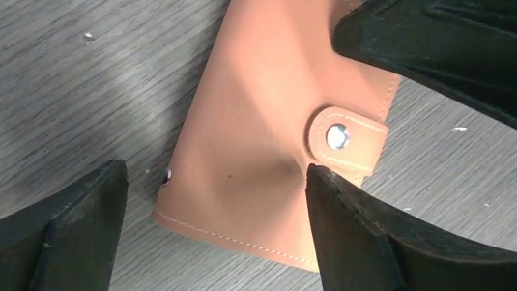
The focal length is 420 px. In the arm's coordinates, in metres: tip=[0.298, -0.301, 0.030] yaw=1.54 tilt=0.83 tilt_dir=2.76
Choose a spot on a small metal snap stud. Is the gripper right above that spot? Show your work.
Small metal snap stud: at (337, 136)
Spot straight below the gripper: (213, 170)
Error right in the picture ≈ 0.046 m
Error up in the picture ≈ 0.010 m
Picture right, in the arm's axes = (cos(yaw), sin(yaw)) = (cos(1.54), sin(1.54)) = (0.031, 1.000)
Picture up, in the arm's axes = (-sin(yaw), cos(yaw)) = (-1.000, 0.031)
Move = error right * picture right + error up * picture up = 0.046 * (0.031, 1.000) + 0.010 * (-1.000, 0.031) = (-0.009, 0.046) m
New position = tip + move = (0.298, -0.301) + (-0.009, 0.046) = (0.289, -0.255) m
Distance to move = sqrt((-0.009)^2 + 0.046^2) = 0.047 m
Lined up (within 0.02 m)? 0.047 >= 0.02, so no
